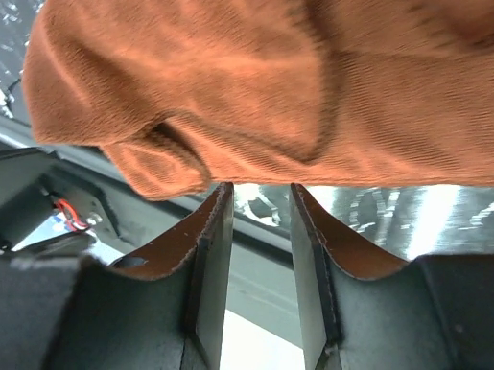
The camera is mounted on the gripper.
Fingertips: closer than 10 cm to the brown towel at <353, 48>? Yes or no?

yes

